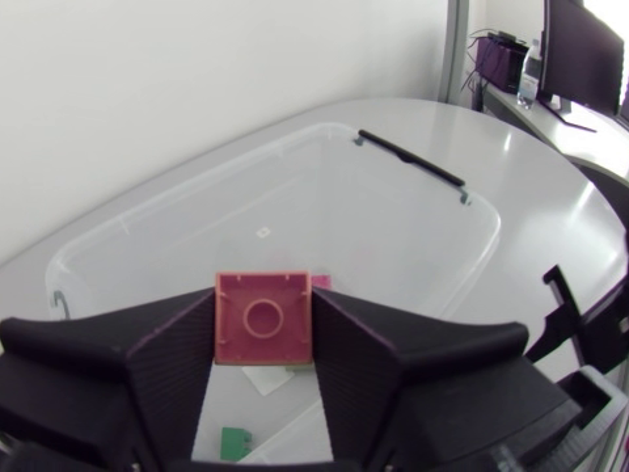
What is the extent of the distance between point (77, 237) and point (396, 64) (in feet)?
3.522

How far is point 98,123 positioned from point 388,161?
46.2 cm

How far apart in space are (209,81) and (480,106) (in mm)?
1279

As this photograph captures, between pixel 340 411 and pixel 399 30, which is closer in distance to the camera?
pixel 340 411

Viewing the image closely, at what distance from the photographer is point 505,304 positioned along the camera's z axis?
13.11 inches

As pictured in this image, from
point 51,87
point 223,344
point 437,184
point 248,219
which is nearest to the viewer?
point 223,344

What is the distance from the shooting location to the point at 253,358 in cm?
9.4

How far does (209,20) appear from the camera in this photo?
414 millimetres

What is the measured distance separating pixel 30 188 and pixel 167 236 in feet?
1.291

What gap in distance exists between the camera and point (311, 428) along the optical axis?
10.1 cm

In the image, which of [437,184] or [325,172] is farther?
[325,172]

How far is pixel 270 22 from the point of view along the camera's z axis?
1.660 feet

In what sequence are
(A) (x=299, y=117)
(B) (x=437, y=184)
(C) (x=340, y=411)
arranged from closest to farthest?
(C) (x=340, y=411)
(B) (x=437, y=184)
(A) (x=299, y=117)

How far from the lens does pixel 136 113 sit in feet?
1.385

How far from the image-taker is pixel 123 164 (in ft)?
1.491

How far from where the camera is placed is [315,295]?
9.6 cm

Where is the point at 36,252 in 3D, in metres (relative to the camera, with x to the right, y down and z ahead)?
(-0.493, 0.042, 0.359)

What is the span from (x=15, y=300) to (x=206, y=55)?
1.849 feet

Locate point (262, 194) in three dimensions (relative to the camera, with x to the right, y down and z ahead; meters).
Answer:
(-0.045, -0.036, 0.254)

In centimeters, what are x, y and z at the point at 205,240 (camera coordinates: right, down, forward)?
(-8.9, 0.4, 23.3)

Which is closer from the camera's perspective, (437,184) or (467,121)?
(437,184)

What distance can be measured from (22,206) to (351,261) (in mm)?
550

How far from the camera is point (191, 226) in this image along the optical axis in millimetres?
219
